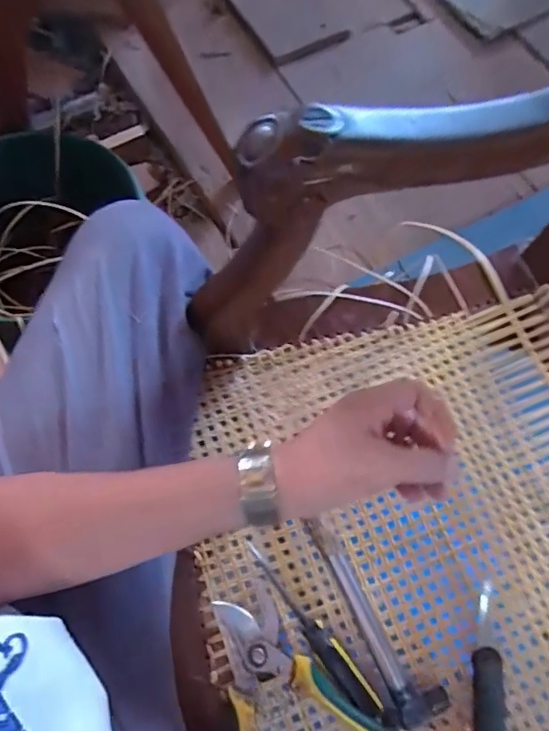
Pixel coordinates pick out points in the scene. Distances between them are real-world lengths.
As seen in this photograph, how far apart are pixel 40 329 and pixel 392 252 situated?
0.94 m

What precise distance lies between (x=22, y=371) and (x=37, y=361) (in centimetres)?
1.4

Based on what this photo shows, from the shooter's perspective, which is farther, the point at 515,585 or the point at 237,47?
the point at 237,47

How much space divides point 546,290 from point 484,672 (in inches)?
14.70

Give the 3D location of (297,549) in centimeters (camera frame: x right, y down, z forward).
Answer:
(2.1, 17.0, 46.3)

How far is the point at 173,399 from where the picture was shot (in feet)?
1.49

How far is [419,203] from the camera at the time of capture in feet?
3.77

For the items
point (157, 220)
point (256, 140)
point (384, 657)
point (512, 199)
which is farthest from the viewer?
point (512, 199)

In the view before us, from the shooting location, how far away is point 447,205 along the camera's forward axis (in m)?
1.16

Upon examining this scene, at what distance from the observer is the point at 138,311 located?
45.0 cm

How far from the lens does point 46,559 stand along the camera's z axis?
347mm

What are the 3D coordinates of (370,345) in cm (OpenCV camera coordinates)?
(10.0, -2.1, 53.7)

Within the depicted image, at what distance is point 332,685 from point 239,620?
9.3 centimetres

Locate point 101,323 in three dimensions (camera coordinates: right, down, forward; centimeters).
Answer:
(-14.7, -3.5, 44.2)

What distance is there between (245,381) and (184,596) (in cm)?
21.0

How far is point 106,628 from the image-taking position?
371mm

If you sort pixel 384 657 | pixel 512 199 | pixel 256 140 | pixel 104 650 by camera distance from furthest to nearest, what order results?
1. pixel 512 199
2. pixel 384 657
3. pixel 104 650
4. pixel 256 140

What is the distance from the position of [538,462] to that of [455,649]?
0.628 feet

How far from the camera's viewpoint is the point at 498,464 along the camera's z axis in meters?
0.49

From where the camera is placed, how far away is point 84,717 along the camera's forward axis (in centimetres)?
30.1

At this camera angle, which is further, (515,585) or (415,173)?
(515,585)

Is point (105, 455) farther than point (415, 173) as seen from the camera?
Yes

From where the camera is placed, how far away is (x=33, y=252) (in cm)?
70.9
